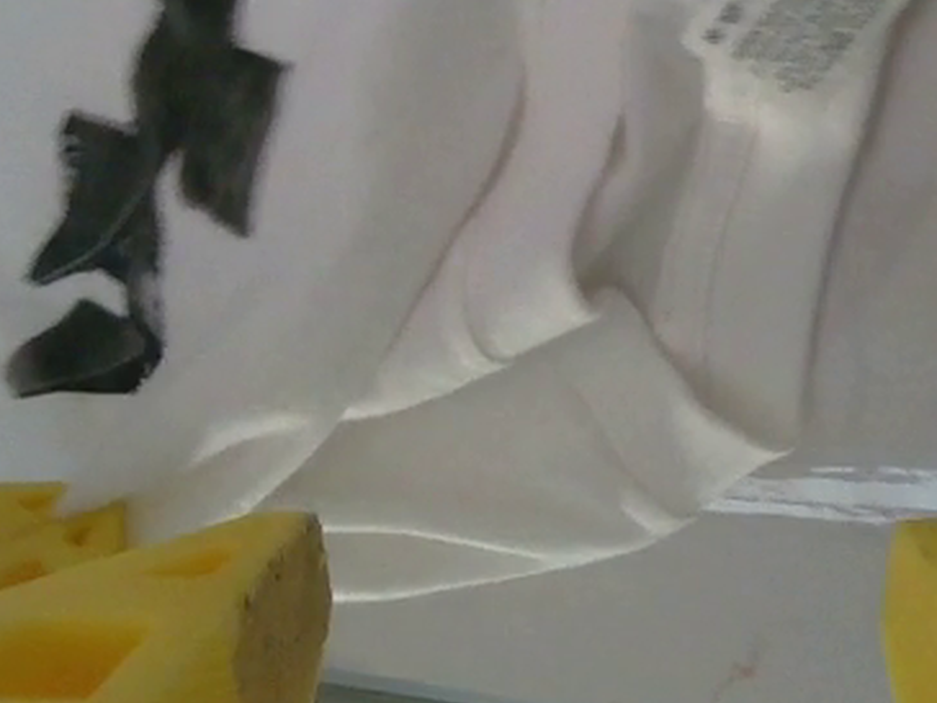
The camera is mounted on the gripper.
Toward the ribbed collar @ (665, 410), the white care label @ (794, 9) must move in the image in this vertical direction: down.
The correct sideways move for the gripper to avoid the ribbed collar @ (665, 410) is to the left.
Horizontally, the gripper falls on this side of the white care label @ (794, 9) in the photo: left
